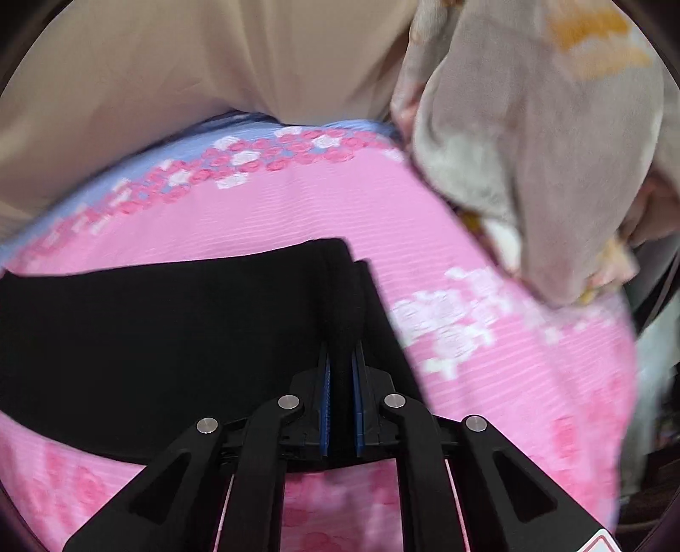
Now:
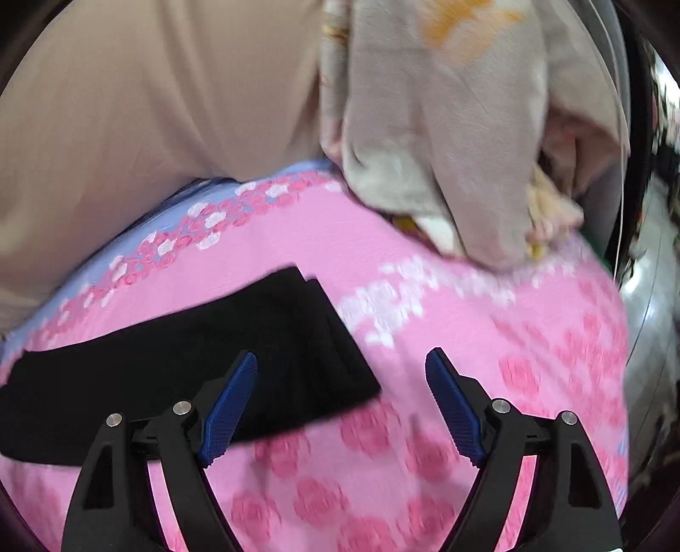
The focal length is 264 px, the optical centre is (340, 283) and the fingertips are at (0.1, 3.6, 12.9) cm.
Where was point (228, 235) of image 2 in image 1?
[257, 178]
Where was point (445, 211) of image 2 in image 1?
[517, 222]
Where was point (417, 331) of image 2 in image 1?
[485, 367]
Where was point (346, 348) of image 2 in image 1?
[399, 367]
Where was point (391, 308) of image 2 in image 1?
[456, 328]
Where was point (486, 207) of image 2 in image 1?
[570, 236]
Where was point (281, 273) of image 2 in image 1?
[324, 244]
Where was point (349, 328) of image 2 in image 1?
[402, 340]
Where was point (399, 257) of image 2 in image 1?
[468, 263]
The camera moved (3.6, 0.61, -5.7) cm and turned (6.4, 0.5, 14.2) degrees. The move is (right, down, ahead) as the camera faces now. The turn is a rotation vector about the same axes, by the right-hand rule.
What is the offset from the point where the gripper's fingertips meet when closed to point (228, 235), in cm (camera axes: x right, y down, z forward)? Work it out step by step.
Same point in image 1: (257, 178)
Lens distortion: too large to triangulate
Depth by eye ≈ 31.5 cm
Right of the camera ≈ -14.4 cm
Down from the camera ≈ -6.3 cm
Offset = (right, down, depth) - fingertips = (-14.4, -6.3, 31.5) - (0.1, 3.6, 12.9) = (-14.5, -9.9, 18.6) cm
Between the fingers? no
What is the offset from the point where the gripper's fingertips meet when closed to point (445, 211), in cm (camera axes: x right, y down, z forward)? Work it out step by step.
Same point in image 1: (517, 222)
Lens distortion: too large to triangulate
Depth by eye ≈ 28.2 cm
Right of the camera ≈ 12.2 cm
Down from the camera ≈ -8.4 cm
Offset = (right, down, depth) - fingertips = (12.2, -8.4, 28.2) - (0.1, 3.6, 12.9) = (12.1, -12.0, 15.3) cm
Between the fingers? no
